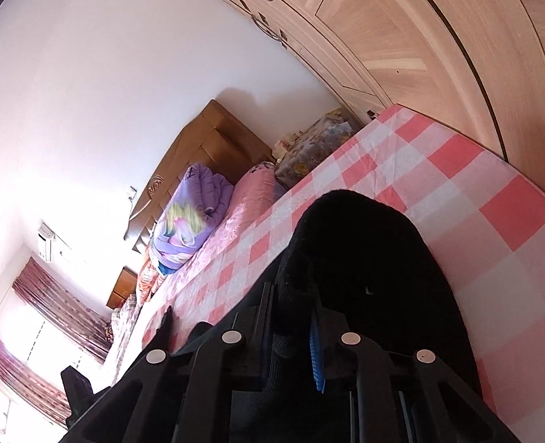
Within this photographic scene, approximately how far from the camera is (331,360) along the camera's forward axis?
67 mm

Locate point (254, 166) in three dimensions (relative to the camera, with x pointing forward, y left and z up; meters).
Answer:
(1.638, 0.124, 0.375)

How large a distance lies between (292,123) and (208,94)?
2.133 feet

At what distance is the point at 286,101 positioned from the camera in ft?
5.098

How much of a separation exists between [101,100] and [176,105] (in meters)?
0.792

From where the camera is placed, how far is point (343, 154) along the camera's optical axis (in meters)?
0.412

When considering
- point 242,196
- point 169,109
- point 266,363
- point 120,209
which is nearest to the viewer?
point 266,363

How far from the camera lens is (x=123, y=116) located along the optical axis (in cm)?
165.1

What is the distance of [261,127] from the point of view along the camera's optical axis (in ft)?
5.506

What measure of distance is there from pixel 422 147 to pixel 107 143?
2379 mm

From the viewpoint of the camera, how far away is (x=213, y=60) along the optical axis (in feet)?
4.613

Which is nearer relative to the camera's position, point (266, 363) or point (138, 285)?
point (266, 363)

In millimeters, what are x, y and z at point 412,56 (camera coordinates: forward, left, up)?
(189, -149, 183)

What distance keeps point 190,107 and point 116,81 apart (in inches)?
30.15

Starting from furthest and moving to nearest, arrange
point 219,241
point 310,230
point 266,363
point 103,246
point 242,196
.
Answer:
point 103,246 → point 242,196 → point 219,241 → point 310,230 → point 266,363

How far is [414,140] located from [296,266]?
0.261m

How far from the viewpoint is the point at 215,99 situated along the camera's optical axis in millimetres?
1575

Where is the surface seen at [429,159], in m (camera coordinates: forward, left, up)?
(0.231, -0.176, 0.072)

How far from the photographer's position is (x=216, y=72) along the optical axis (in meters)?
1.460

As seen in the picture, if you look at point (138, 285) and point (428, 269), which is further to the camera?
point (138, 285)

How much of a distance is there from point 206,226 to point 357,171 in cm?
107.9

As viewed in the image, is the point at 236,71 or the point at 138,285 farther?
the point at 138,285

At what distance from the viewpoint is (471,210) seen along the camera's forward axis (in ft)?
0.512
